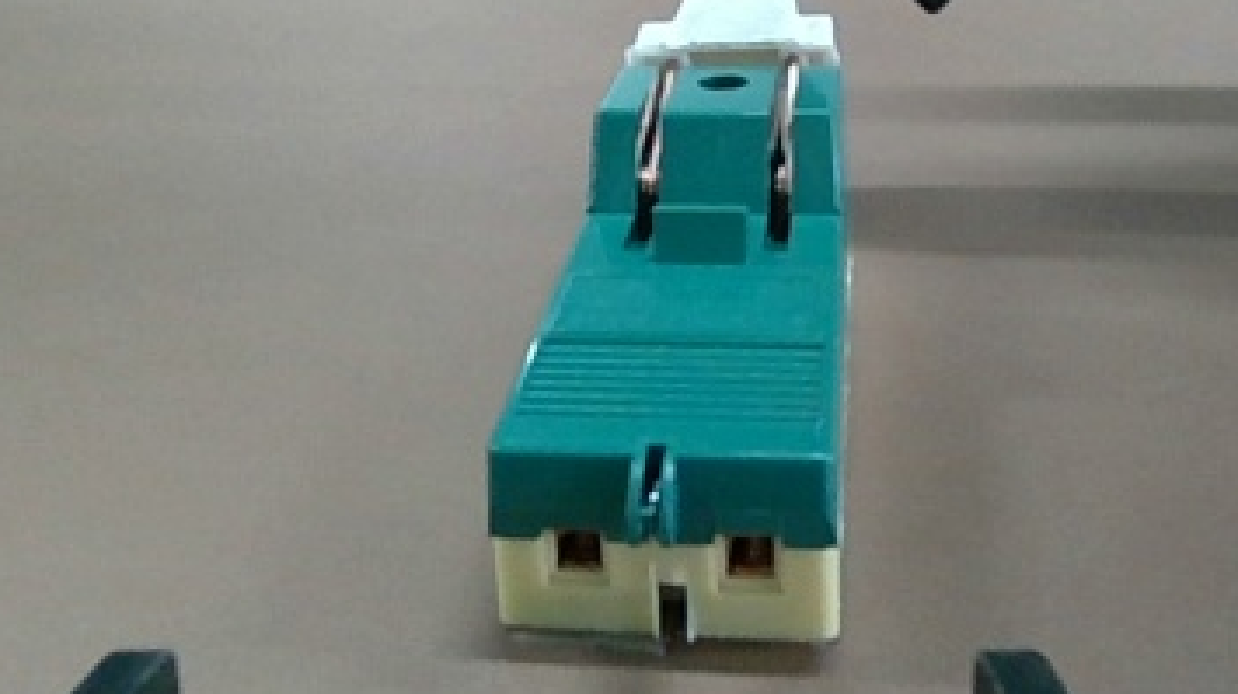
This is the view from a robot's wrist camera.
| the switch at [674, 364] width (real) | 1.7 inches |
